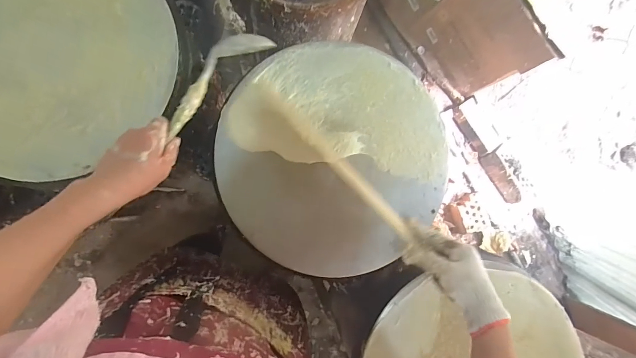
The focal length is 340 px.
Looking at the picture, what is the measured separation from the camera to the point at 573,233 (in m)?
1.350

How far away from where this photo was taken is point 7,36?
51.8cm

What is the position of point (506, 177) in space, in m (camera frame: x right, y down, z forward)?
(0.811, -0.006, 1.463)

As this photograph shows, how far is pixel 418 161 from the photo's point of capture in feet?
1.931

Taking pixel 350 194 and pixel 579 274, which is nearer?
pixel 350 194

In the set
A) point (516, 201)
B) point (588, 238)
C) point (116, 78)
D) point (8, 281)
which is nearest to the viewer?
point (8, 281)

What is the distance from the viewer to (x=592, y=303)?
136.8 cm

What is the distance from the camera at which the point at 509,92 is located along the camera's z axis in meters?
1.707

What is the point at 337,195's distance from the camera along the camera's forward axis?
559 millimetres

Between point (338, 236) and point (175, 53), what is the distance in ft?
1.311

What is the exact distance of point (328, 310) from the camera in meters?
1.034

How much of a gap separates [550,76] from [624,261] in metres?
1.025

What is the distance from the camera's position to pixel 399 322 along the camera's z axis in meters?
0.569

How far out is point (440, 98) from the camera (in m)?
1.558

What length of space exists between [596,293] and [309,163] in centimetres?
138.4

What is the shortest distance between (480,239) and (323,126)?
1153 mm

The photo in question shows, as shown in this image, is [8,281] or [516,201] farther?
[516,201]

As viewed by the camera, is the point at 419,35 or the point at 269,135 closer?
the point at 269,135

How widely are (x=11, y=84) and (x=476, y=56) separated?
58.40 inches

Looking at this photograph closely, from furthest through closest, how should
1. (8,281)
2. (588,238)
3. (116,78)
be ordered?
(588,238) > (116,78) > (8,281)

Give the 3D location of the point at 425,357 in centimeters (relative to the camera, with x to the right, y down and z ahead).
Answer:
(17.9, 29.7, 56.5)

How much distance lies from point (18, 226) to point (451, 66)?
62.43 inches

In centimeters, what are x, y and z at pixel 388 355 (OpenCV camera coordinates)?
(11.6, 29.1, 56.1)
